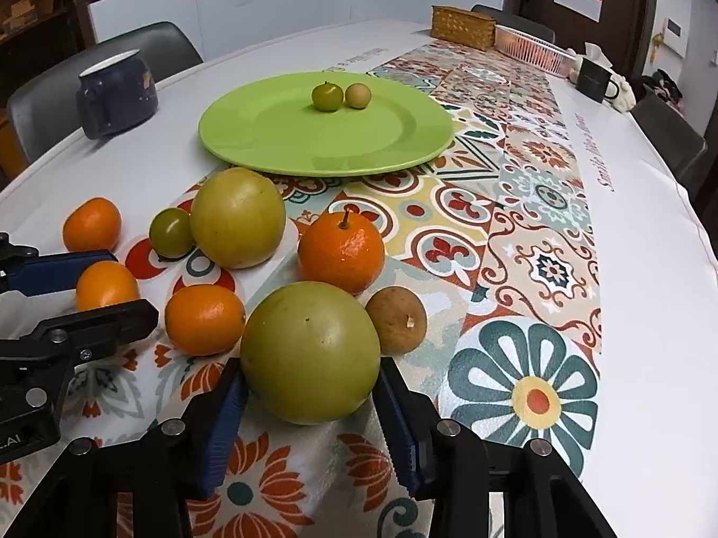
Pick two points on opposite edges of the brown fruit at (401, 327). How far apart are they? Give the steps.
True size ≈ 2.8 cm
Edges: (386, 287), (411, 351)
Apparent size = √((411 − 386)² + (351 − 287)²) = 69 px
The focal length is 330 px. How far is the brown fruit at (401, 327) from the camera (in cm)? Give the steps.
Depth = focal length × true size / apparent size = 330 × 2.8 / 69 = 13.4 cm
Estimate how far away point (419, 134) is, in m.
0.24
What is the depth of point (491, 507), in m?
0.09
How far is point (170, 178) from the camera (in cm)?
23.5
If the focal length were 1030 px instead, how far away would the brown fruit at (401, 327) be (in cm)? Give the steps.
Depth = focal length × true size / apparent size = 1030 × 2.8 / 69 = 41.8 cm
